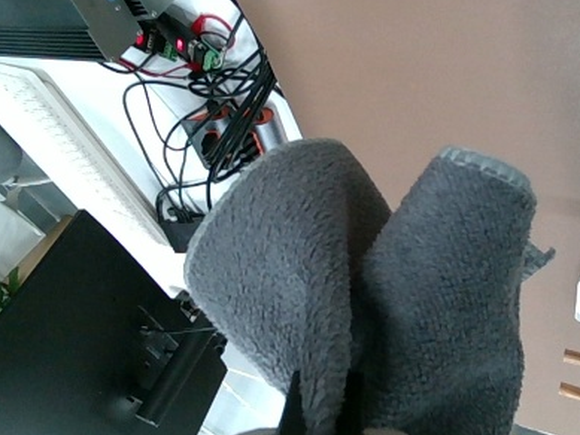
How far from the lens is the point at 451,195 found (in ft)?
0.561

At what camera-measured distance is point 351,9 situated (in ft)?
1.565

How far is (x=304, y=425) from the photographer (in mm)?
133

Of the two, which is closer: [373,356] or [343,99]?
[373,356]

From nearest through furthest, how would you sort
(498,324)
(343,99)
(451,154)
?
(498,324)
(451,154)
(343,99)

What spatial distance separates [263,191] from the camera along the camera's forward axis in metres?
0.171

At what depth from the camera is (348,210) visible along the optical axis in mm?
175

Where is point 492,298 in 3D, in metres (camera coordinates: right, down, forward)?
(0.058, 0.023, 0.161)

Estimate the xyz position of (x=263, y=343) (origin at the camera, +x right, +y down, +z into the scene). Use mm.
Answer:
(-7, 34, 163)

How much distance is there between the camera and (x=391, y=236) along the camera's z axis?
0.561 ft

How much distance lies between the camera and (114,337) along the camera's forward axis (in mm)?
870

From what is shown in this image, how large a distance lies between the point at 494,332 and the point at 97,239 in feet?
2.504

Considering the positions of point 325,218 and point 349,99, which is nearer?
point 325,218

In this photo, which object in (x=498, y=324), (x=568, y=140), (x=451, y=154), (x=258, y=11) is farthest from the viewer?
(x=258, y=11)

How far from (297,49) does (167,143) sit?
327mm

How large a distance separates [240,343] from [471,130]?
1.315 ft

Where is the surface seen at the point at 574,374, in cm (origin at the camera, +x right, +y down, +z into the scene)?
(38.3, 21.3, 74.2)

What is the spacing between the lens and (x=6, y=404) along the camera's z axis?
0.750 m

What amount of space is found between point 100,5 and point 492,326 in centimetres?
47.7

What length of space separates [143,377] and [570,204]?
671mm

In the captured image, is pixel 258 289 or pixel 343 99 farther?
pixel 343 99

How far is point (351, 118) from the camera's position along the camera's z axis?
22.74 inches

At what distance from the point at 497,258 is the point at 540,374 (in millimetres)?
716
